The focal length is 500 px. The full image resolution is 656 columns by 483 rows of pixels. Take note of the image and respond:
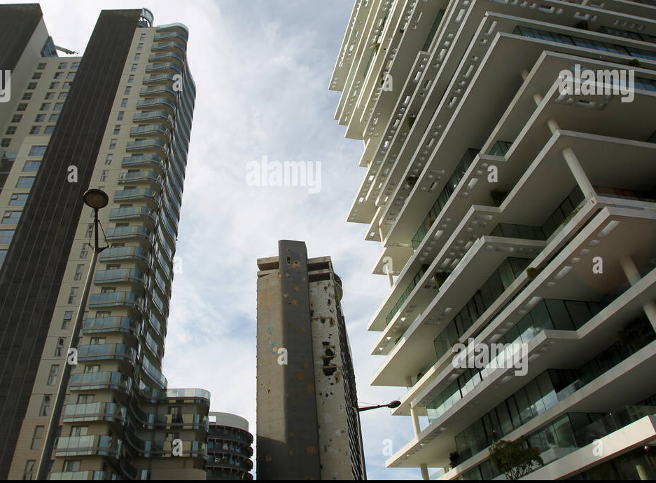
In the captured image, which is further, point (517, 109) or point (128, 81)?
point (128, 81)

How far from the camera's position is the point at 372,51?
50725 millimetres

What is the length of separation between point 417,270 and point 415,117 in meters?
13.4

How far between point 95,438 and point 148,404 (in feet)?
42.5

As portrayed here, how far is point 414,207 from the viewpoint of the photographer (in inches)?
1643

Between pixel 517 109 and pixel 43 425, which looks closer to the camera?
pixel 517 109

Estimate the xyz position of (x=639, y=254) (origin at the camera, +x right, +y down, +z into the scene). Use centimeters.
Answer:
(1476, 53, 2519)

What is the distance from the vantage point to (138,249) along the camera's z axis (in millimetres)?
56744

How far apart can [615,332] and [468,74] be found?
58.2ft

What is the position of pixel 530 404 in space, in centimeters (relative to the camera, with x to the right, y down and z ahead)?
(1101, 890, 2909)

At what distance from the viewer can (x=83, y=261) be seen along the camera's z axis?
55.0 m

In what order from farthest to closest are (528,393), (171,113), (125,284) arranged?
1. (171,113)
2. (125,284)
3. (528,393)

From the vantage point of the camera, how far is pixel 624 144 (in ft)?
87.7

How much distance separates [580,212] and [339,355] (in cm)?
5637

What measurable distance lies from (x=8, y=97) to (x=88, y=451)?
58973mm

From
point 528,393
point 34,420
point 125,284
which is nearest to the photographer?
point 528,393

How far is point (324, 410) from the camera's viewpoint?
71.8m

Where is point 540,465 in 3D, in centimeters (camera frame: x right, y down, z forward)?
(988, 1041, 2505)

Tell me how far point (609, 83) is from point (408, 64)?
1996cm

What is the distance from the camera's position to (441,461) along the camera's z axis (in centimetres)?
4156

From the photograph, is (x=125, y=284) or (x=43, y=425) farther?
(x=125, y=284)

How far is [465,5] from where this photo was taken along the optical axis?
33618 millimetres

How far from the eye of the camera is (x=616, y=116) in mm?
28980
